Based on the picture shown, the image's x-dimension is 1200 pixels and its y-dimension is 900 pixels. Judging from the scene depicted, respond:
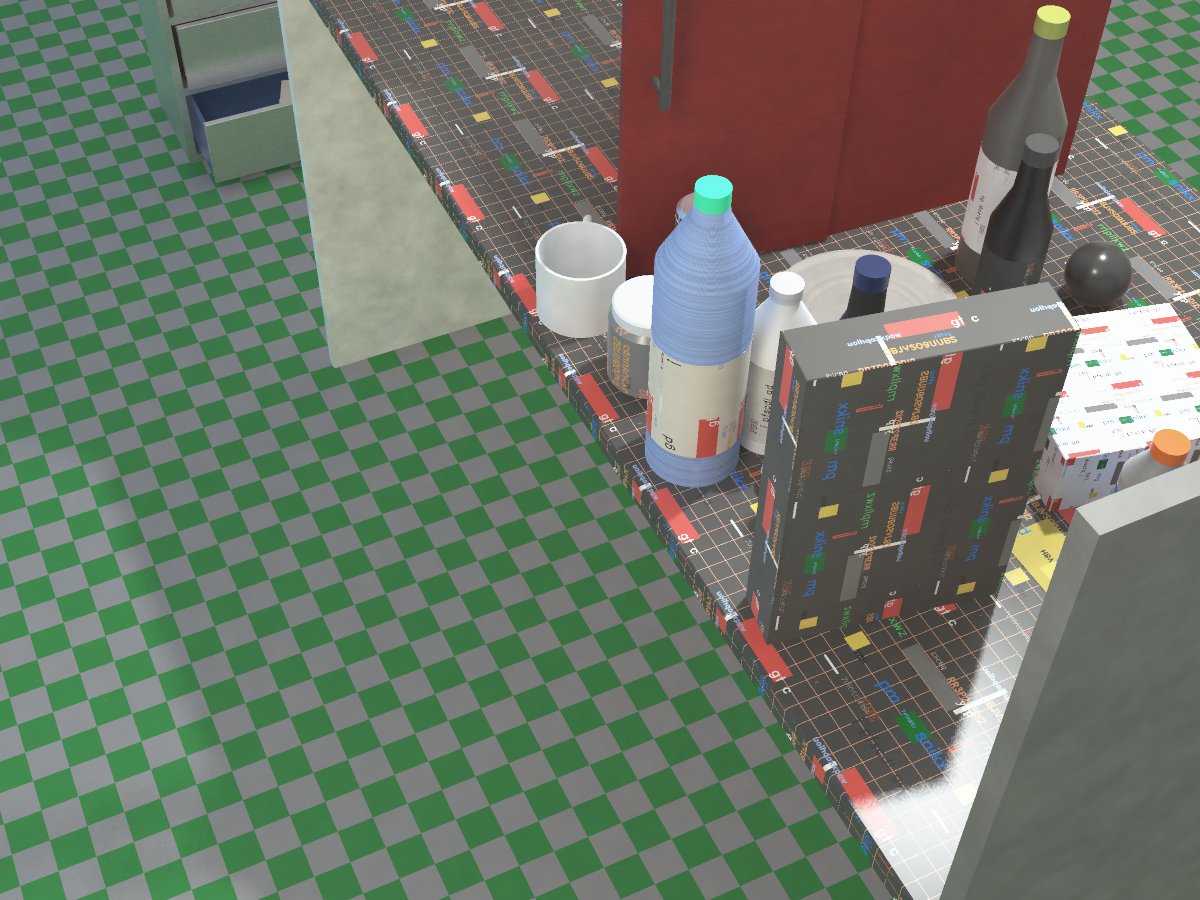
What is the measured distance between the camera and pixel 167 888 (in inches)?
81.37

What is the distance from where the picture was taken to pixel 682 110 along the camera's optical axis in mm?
1557

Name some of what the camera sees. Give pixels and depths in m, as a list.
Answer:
- bottle [701,341]: 1.366 m
- mug [582,259]: 1.671 m

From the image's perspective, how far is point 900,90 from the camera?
1638 millimetres

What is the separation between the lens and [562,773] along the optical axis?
218.9cm

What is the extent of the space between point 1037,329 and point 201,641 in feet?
4.868

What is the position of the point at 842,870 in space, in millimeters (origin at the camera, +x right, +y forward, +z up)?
(310, 2098, -538)

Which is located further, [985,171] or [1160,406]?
[985,171]

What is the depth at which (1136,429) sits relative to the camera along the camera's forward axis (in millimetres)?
1460

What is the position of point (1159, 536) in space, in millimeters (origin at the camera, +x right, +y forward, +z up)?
(295, 863, -46)

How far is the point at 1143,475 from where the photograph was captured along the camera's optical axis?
1.357 m

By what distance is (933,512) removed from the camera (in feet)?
4.290

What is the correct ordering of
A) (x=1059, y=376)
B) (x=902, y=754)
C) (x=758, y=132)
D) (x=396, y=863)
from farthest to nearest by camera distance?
(x=396, y=863), (x=758, y=132), (x=902, y=754), (x=1059, y=376)

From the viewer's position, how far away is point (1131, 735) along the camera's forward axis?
1.043 meters

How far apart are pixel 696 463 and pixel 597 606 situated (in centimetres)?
93.2

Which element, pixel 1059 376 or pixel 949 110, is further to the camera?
pixel 949 110

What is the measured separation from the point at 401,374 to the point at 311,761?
741 mm

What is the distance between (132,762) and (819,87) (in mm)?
1288
